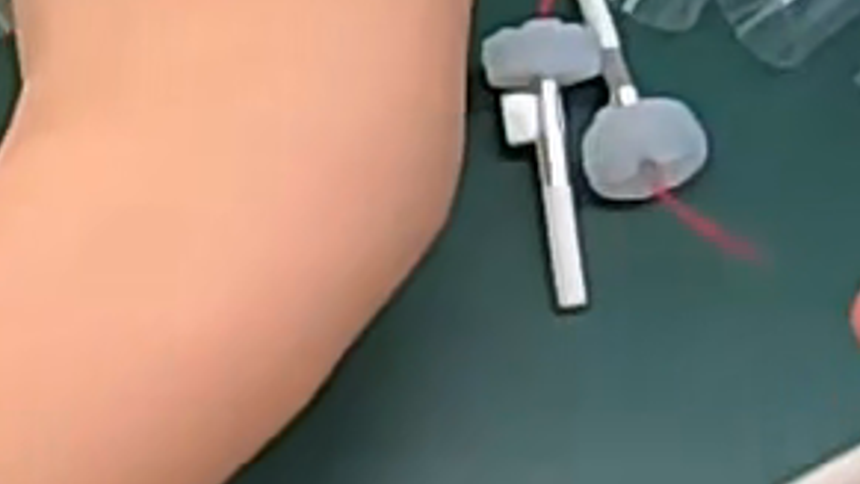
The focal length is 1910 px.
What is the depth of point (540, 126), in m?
0.330
